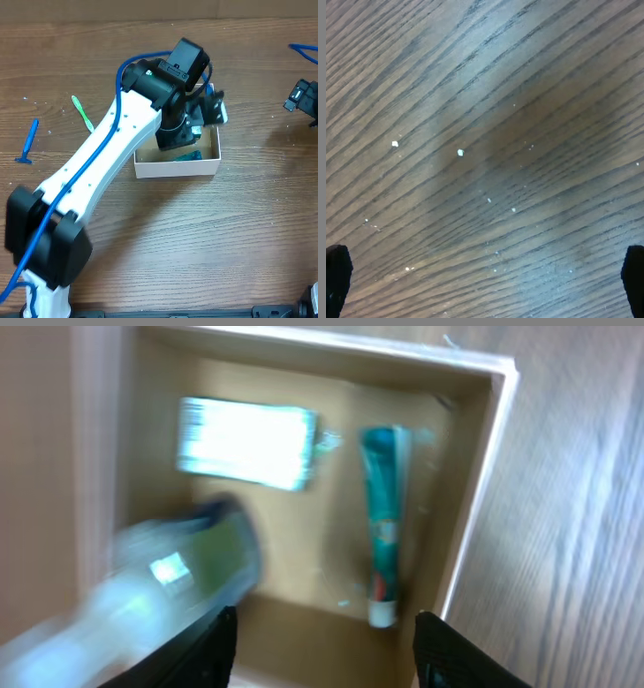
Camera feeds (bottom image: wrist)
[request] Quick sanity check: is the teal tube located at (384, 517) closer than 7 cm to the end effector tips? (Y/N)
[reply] N.
